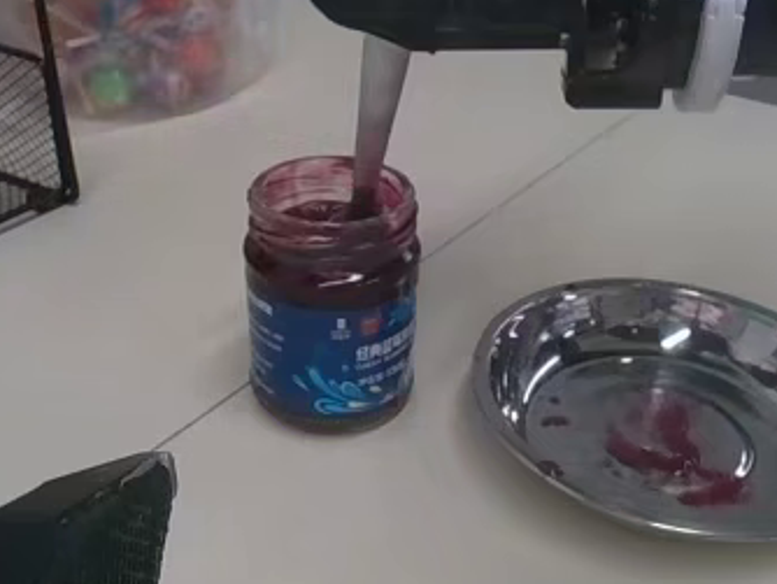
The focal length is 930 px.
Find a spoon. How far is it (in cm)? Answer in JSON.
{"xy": [368, 112], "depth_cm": 29.3}
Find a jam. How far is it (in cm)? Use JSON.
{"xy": [331, 289], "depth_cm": 28.7}
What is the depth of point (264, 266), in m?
0.289
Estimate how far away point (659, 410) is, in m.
0.336
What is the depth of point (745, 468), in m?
0.313
